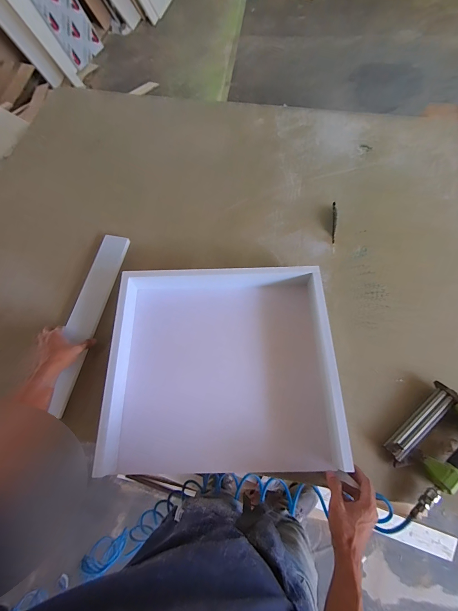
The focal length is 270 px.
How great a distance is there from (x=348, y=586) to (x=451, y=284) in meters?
0.710

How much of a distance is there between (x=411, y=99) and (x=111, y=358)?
2779mm

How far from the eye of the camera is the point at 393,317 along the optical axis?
2.315ft

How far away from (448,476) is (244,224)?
2.472 feet

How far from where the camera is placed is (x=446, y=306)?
0.706 meters

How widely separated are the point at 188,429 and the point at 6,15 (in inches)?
96.00

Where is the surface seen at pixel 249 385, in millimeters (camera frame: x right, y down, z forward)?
(52, 197, 670)

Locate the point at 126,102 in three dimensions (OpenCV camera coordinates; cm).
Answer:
(-39.6, -78.4, 104.9)

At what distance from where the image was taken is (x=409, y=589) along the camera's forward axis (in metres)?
1.053

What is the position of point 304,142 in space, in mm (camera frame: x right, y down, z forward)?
(260, -558, 931)

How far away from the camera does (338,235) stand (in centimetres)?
79.7

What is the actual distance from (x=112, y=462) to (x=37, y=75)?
8.046 ft

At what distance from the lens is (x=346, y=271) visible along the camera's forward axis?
0.756 m

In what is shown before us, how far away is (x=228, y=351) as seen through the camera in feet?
2.252

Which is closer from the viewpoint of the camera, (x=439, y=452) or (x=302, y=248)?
(x=439, y=452)

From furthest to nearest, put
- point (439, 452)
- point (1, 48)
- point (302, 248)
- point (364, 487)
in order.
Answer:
point (1, 48) → point (302, 248) → point (439, 452) → point (364, 487)

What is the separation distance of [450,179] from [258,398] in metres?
0.921

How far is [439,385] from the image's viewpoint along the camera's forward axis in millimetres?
612

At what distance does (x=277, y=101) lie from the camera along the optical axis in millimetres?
2191

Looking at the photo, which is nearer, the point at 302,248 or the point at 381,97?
the point at 302,248

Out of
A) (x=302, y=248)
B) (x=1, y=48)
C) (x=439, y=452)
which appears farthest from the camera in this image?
(x=1, y=48)

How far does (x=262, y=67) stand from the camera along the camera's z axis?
2188mm

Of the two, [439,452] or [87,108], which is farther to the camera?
[87,108]
